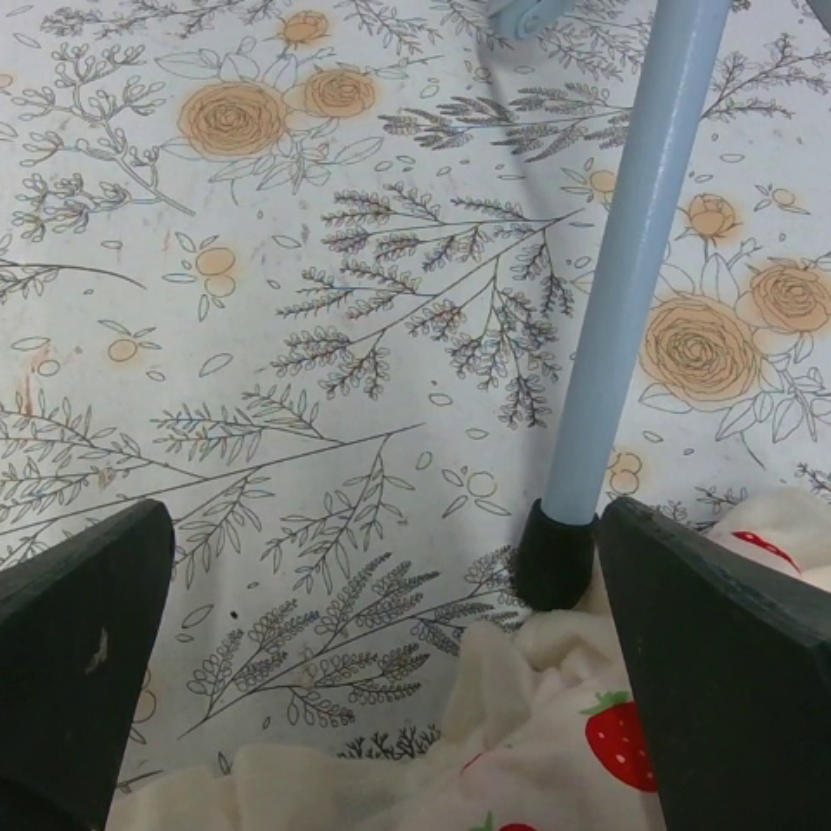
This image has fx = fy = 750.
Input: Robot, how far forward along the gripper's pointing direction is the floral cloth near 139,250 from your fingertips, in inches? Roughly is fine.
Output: 5 inches.
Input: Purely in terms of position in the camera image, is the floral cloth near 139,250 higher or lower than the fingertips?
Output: Higher.
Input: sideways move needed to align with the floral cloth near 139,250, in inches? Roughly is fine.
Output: 3 inches left.
